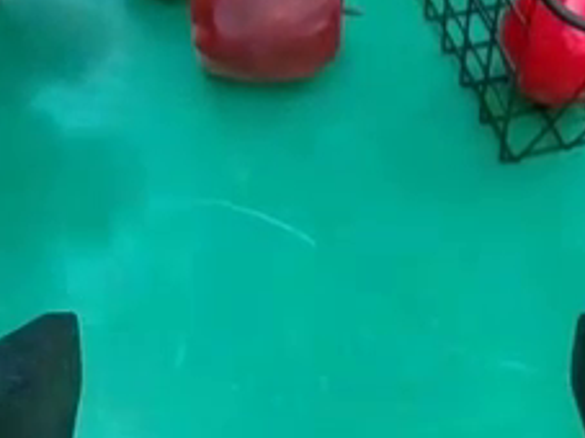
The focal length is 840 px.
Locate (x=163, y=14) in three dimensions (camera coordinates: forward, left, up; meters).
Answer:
(0.465, 0.072, 0.114)

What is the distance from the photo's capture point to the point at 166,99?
0.432 meters

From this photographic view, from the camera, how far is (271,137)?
422 mm

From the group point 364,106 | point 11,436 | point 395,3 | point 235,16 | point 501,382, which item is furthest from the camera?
point 395,3

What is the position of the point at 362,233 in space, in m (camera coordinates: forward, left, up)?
(0.396, -0.032, -0.007)

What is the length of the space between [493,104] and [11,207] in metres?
0.248

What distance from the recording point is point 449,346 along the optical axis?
0.367m

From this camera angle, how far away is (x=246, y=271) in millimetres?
381

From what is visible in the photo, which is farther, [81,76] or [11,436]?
[81,76]

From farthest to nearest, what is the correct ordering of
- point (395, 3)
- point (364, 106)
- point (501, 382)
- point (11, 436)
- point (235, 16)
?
point (395, 3)
point (364, 106)
point (235, 16)
point (501, 382)
point (11, 436)

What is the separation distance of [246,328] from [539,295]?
134mm

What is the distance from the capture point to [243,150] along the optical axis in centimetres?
41.7

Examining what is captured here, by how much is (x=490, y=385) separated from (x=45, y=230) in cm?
21.1

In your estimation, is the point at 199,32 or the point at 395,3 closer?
the point at 199,32

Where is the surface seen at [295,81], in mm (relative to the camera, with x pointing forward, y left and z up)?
(443, -1, 73)

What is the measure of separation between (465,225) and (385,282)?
51mm

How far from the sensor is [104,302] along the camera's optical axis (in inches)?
14.51

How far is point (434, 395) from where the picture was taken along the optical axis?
0.354 meters

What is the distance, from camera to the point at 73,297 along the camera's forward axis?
1.211 feet

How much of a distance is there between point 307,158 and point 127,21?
13.3 cm

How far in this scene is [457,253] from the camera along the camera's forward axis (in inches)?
15.44

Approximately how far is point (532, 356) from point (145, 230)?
18.2 centimetres

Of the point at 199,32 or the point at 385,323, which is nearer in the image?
the point at 385,323
